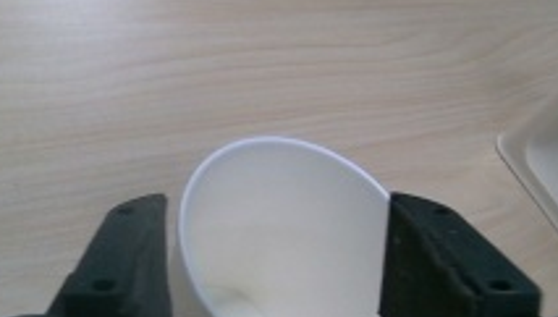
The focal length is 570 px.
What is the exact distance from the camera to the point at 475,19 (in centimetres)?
48.4

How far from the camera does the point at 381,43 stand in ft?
1.341

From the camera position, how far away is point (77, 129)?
0.264 meters

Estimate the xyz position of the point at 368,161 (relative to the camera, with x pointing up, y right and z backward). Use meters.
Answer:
(-0.002, 0.050, -0.331)

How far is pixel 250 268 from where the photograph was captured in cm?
22.2

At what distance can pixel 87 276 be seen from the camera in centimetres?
7.4

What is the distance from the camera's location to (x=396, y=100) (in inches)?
14.81

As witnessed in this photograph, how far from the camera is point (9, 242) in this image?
0.716 feet

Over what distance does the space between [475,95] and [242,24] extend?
173 millimetres

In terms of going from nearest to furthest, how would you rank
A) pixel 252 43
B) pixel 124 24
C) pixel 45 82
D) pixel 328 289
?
pixel 328 289, pixel 45 82, pixel 124 24, pixel 252 43

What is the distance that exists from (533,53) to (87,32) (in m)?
0.357

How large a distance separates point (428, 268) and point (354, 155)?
0.805 ft

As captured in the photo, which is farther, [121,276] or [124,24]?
[124,24]

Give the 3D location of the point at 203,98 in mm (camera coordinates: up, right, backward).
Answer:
(32, -42, -309)

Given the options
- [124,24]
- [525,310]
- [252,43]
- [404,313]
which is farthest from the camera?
[252,43]

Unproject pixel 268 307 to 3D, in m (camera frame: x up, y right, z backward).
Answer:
(-0.062, -0.004, -0.231)

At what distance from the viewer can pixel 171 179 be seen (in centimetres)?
26.9

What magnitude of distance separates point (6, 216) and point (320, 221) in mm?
130

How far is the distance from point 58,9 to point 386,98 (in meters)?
0.203

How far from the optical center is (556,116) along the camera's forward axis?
1.193ft

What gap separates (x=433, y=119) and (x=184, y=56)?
16.5 cm

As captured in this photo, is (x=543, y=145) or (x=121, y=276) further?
(x=543, y=145)

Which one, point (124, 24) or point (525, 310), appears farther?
point (124, 24)
